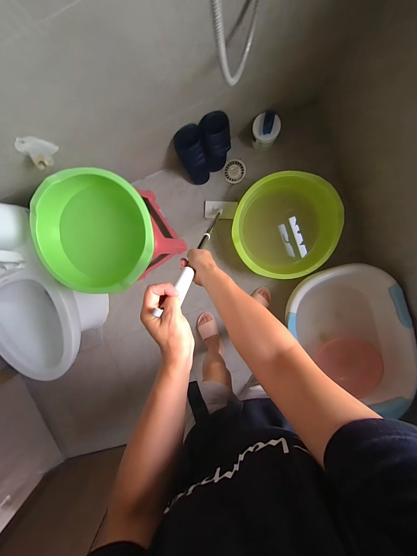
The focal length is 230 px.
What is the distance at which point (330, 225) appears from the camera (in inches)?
39.17

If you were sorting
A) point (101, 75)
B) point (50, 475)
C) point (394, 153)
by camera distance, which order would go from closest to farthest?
point (101, 75) < point (394, 153) < point (50, 475)

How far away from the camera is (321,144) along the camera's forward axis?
113.1 centimetres

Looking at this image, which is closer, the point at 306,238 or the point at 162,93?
the point at 162,93

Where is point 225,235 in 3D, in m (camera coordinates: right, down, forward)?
(0.085, -0.217, 1.154)

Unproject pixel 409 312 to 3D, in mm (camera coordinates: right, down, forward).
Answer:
(863, 147, 974)

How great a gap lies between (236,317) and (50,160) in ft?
2.44

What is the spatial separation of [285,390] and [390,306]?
1.04 meters

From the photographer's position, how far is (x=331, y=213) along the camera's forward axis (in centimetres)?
98.0

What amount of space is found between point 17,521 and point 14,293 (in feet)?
3.96

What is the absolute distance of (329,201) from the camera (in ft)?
3.22

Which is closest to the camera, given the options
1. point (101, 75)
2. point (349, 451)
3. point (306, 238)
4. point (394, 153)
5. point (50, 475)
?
point (349, 451)

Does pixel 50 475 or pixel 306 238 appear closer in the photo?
pixel 50 475

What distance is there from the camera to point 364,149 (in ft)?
3.02

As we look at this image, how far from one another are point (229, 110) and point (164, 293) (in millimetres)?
918

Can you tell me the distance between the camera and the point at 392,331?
41.41 inches

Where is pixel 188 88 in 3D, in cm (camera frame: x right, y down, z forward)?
(-6.2, -57.5, 69.0)

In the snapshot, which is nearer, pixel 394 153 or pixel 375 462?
pixel 375 462

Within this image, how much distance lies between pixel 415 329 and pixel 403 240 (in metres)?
0.41

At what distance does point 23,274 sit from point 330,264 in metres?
1.52

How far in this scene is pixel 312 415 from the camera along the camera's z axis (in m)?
0.22

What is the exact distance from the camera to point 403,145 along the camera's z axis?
0.77m

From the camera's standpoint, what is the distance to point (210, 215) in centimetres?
114.3
